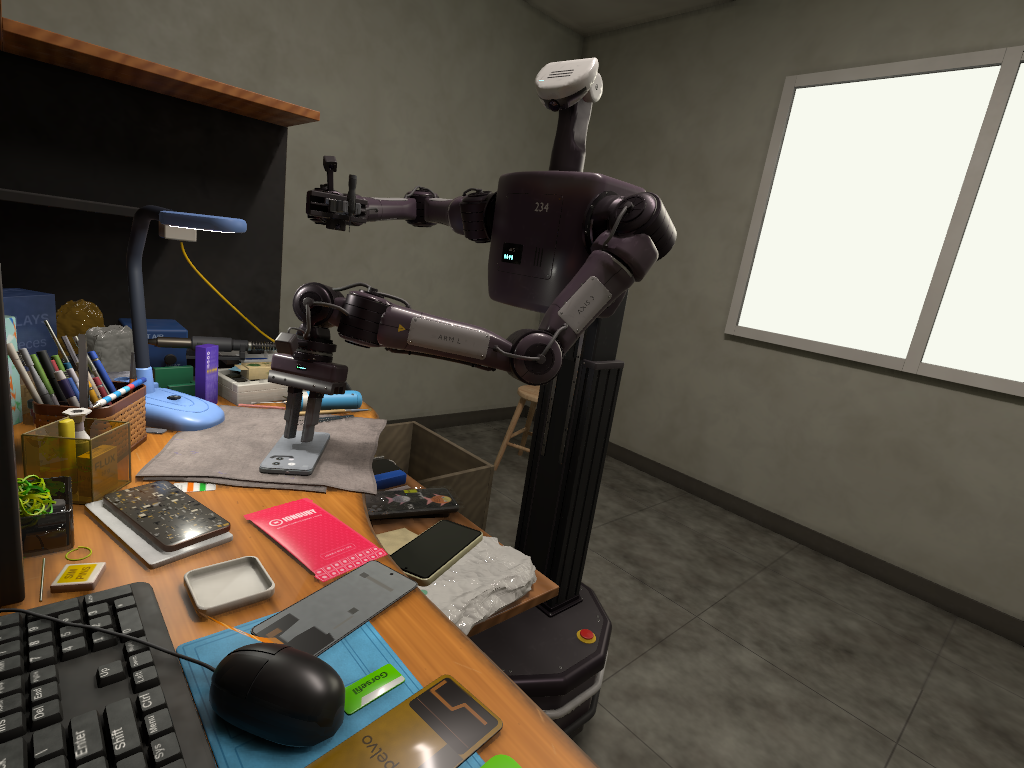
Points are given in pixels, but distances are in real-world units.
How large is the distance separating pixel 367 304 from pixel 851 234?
2.33m

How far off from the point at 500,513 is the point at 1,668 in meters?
2.07

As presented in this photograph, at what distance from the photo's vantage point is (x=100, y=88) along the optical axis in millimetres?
1115

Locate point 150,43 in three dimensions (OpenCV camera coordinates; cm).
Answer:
(-133.9, -126.1, 197.2)

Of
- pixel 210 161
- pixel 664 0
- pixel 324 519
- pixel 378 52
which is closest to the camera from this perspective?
pixel 324 519

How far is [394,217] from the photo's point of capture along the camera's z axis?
135.4cm

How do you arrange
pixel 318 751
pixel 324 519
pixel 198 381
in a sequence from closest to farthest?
pixel 318 751, pixel 324 519, pixel 198 381

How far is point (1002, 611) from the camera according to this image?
202.8cm

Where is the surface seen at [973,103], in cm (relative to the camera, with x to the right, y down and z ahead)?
(173.6, -105.5, 200.3)

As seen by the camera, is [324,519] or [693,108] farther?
[693,108]

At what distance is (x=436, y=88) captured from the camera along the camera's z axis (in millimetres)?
2766

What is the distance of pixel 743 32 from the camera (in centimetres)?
261.6

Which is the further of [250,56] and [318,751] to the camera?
[250,56]

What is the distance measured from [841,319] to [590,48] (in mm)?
2242

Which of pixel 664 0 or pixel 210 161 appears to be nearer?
pixel 210 161

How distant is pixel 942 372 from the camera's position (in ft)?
6.86

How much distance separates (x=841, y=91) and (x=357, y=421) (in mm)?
2533

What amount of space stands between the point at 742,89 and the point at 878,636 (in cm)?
247.8

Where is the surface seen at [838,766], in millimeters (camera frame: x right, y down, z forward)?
(828, 970, 1350)

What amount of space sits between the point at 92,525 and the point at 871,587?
2.67 m

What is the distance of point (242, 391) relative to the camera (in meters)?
1.05

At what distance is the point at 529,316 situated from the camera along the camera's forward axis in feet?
12.03

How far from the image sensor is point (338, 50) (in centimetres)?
240.5
